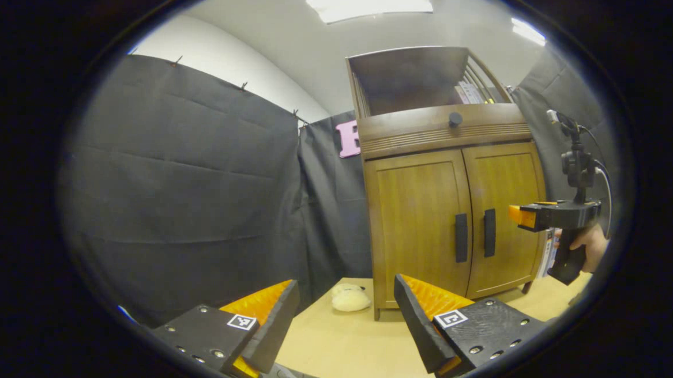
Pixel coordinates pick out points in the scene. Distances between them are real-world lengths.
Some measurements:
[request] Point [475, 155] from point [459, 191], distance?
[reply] 4.4 in.
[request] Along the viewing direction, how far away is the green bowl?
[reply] I don't see any green bowl in this image.
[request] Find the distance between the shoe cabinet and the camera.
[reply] 15.2 in.
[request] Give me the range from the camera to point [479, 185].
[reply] 13.8 in.
